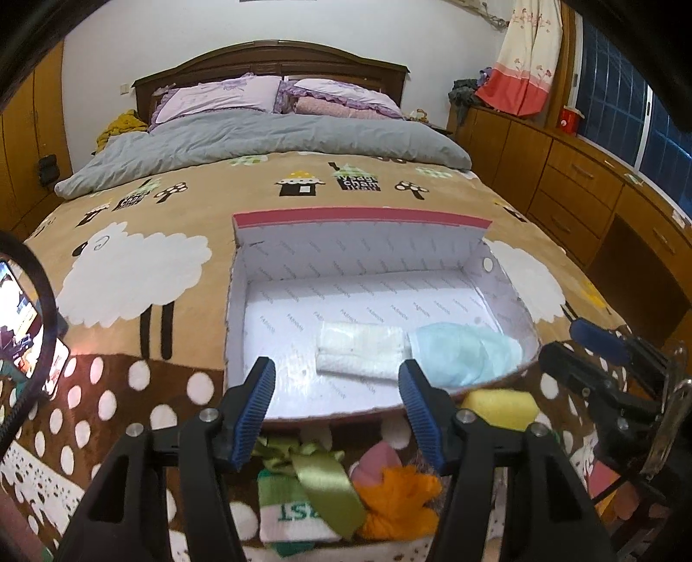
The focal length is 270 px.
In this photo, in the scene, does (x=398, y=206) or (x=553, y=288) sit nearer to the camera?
(x=553, y=288)

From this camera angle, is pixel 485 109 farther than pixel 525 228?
Yes

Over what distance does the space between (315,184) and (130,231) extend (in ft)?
1.318

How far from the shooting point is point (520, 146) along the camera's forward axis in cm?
113.1

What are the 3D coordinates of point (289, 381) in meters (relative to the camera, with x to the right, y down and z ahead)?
(-0.038, 0.072, 0.213)

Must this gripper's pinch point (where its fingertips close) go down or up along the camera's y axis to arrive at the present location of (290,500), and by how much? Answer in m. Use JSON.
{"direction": "down", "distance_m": 0.091}

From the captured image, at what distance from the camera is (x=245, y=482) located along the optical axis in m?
0.153

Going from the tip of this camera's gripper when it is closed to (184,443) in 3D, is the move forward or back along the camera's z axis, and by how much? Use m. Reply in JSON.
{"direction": "back", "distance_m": 0.072}

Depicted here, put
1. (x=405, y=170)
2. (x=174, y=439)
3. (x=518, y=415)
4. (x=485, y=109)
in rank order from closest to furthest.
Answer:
(x=174, y=439) → (x=518, y=415) → (x=405, y=170) → (x=485, y=109)

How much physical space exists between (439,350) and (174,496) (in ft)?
0.826

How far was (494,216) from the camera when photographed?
544 mm

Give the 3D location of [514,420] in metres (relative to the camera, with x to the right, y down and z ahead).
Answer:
(0.143, 0.099, 0.157)

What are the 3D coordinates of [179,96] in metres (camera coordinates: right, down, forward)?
(-0.872, -1.124, 0.977)

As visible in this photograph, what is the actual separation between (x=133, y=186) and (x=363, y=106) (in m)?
1.194

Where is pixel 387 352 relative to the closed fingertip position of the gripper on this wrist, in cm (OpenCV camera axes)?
(4.5, 1.4, 8.9)

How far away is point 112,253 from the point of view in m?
0.333

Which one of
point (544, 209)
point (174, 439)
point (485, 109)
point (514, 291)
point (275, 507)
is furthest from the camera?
point (485, 109)

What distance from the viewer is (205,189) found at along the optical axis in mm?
520

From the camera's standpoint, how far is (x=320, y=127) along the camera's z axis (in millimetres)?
757

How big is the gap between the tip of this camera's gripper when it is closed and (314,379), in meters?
0.094

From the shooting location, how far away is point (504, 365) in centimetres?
20.9

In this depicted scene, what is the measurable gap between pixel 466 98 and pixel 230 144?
1.804 meters

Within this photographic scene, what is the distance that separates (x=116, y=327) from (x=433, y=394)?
30.4cm

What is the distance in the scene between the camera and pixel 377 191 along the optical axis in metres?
0.549

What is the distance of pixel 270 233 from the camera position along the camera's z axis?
0.236 m

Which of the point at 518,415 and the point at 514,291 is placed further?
the point at 514,291

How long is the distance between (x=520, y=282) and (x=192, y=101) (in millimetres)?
1577
